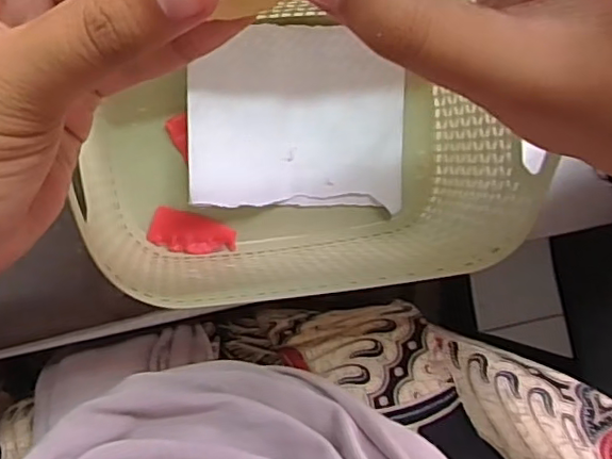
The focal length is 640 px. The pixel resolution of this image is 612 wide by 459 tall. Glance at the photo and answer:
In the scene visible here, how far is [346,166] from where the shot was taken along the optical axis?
1.008 feet

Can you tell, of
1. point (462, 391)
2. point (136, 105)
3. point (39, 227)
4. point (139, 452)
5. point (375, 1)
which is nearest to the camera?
point (375, 1)

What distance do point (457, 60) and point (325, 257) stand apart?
0.152 meters

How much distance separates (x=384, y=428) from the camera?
0.752 feet

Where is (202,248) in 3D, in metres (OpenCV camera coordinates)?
(-0.047, 0.009, 0.291)

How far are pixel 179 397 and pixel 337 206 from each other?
0.122 m

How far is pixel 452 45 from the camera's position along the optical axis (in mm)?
136

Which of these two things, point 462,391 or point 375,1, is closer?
point 375,1

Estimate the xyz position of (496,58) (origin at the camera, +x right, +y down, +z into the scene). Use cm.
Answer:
(3.9, -3.6, 13.8)

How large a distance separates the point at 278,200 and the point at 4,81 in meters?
0.174

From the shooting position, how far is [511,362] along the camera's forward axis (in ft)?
0.853

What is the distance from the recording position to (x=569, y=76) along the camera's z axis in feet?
0.467

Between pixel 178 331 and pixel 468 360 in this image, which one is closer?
pixel 468 360

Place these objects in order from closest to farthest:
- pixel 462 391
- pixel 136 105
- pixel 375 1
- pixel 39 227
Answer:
pixel 375 1, pixel 39 227, pixel 462 391, pixel 136 105

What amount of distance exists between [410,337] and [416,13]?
16.4 cm

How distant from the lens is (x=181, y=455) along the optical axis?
223 mm

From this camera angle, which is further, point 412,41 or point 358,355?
point 358,355

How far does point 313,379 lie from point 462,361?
0.063 m

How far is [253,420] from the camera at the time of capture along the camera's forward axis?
0.772 feet

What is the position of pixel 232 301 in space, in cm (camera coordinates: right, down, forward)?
(-2.6, 2.6, 22.6)

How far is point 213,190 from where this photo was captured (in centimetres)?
28.1

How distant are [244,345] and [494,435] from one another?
110mm

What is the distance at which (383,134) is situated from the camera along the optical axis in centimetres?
31.1
